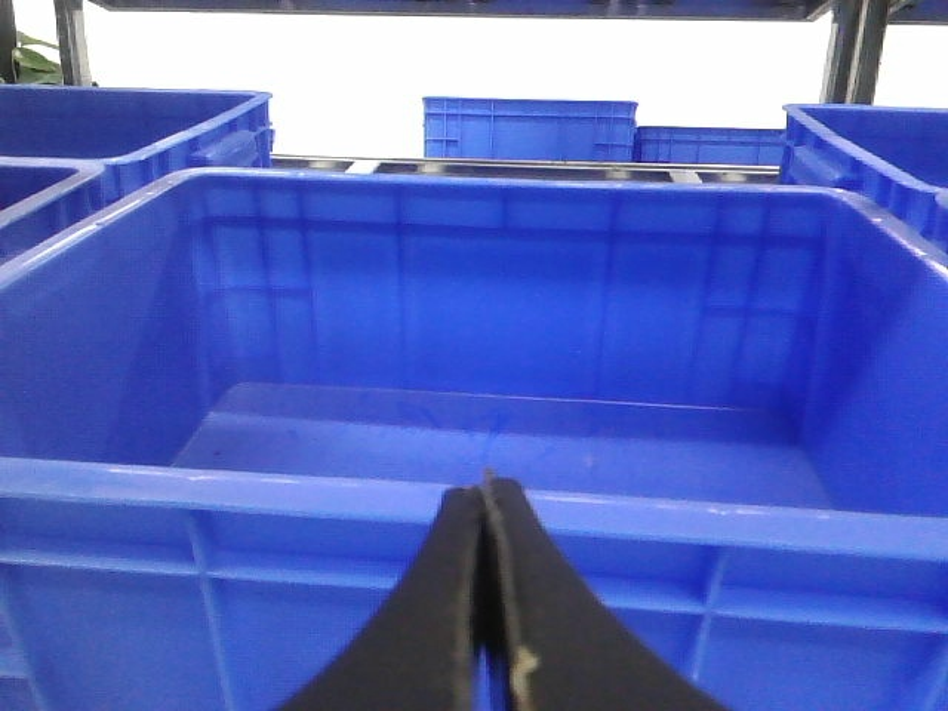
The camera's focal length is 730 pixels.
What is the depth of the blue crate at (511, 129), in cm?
147.4
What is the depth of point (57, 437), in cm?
34.4
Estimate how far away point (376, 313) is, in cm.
50.8
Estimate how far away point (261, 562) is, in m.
0.203
